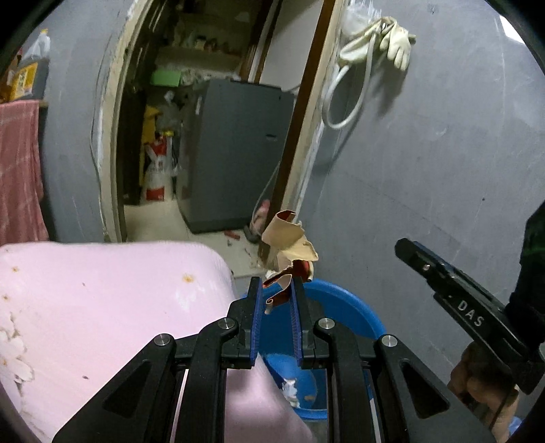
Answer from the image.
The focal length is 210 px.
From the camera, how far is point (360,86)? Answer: Estimated at 598 millimetres.
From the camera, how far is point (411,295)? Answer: Estimated at 538 millimetres.
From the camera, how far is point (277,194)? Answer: Estimated at 938 millimetres.
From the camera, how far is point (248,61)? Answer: Estimated at 1374 millimetres.
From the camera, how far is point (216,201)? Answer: Estimated at 1107 millimetres.
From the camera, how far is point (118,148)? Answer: Estimated at 503 millimetres.
